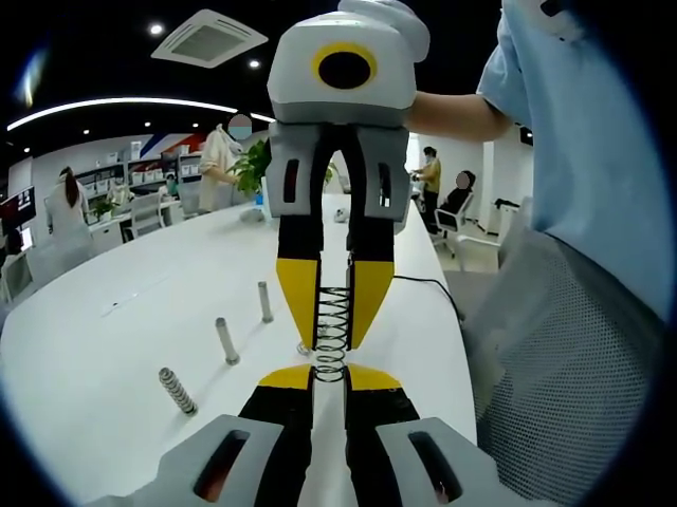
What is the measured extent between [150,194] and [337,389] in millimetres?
3152

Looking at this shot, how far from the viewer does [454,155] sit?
4003 mm

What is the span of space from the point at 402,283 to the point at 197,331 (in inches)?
13.76

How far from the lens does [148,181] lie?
138.22 inches

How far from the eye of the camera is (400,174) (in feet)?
0.372

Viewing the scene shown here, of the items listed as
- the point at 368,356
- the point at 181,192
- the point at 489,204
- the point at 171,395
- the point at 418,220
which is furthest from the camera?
the point at 489,204

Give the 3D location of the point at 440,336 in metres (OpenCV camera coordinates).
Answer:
(0.141, 0.097, 0.258)

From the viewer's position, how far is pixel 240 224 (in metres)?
0.864

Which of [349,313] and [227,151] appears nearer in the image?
[349,313]

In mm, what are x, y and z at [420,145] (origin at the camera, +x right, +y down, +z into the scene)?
(2075, -2786, 4480)

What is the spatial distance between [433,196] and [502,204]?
53.26 inches

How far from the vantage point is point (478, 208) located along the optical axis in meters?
4.044

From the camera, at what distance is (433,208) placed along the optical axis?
3.110 m

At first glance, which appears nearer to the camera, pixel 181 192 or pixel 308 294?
pixel 308 294

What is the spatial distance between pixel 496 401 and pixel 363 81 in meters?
0.300

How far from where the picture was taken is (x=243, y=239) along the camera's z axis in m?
0.663

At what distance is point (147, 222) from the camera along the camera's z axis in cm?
213.7

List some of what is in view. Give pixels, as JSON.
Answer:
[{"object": "spring", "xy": [331, 306]}]
